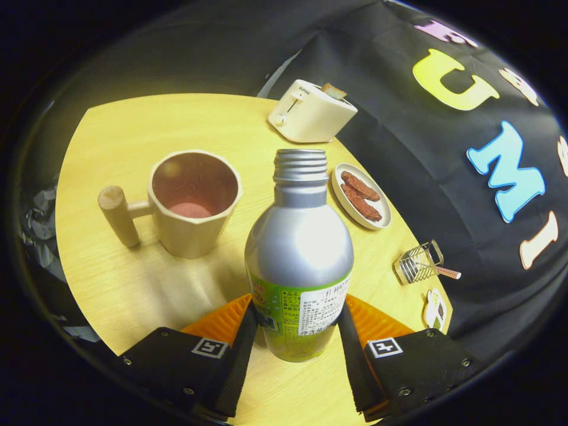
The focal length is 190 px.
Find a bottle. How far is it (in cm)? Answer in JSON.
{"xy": [299, 254], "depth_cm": 8.4}
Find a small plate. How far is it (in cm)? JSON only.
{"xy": [382, 220], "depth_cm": 43.3}
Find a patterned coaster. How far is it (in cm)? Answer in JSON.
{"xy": [435, 309], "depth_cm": 37.3}
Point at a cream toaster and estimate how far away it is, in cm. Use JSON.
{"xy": [308, 112], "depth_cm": 36.0}
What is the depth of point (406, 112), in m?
0.50
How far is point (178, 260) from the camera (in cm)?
20.1
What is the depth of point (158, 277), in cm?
17.6
